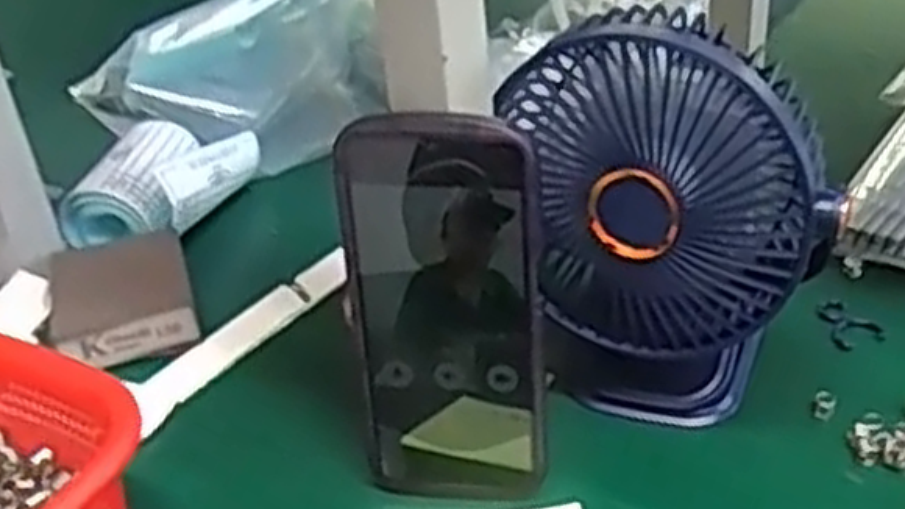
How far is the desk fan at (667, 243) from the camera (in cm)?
51.7
